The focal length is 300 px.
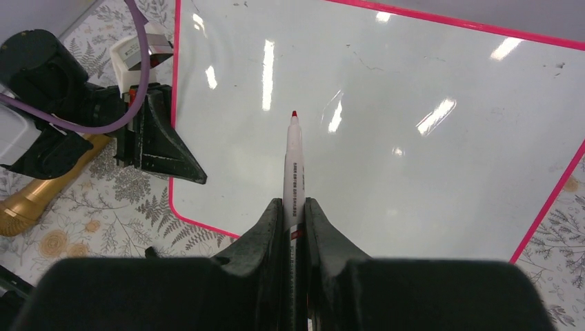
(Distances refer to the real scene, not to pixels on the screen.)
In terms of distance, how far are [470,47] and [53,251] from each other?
567 millimetres

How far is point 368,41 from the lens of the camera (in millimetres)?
277

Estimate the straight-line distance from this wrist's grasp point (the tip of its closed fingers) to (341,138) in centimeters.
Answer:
17.9

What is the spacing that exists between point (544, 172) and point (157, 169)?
0.417 meters

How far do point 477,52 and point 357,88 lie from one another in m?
0.108

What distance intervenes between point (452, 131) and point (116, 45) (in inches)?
14.05

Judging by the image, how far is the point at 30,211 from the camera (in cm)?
41.0

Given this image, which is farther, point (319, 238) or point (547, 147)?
point (547, 147)

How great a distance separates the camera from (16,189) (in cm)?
45.3

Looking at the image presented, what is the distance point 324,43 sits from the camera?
0.286 meters

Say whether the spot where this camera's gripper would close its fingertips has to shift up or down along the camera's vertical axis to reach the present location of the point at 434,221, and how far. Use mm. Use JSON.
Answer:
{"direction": "down", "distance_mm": 39}

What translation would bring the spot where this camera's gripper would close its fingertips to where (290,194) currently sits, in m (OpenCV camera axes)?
(-0.002, -0.007, -0.019)

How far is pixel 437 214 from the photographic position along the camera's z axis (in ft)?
1.052

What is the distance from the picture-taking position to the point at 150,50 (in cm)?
30.2

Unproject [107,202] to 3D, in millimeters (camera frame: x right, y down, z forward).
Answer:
(-282, 50, 444)

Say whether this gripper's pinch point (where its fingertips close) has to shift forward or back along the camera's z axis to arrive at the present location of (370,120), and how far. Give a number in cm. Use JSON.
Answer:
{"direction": "forward", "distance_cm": 15.2}

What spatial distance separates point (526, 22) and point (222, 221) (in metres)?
0.613

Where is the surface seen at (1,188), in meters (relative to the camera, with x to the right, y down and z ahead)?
(-0.452, 0.030, 0.454)

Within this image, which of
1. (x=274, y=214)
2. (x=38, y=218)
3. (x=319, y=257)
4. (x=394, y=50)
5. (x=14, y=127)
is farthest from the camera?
(x=38, y=218)

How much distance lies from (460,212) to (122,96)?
0.386 meters

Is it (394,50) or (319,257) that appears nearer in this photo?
(319,257)

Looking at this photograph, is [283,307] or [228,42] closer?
[283,307]

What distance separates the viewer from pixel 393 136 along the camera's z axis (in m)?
0.301

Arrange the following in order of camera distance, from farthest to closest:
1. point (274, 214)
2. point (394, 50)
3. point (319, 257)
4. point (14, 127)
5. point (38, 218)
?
point (38, 218), point (14, 127), point (394, 50), point (274, 214), point (319, 257)

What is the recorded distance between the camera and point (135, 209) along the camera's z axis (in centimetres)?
43.9

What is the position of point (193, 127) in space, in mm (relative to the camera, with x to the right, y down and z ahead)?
(-120, -49, 352)

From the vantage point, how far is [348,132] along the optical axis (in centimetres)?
31.0
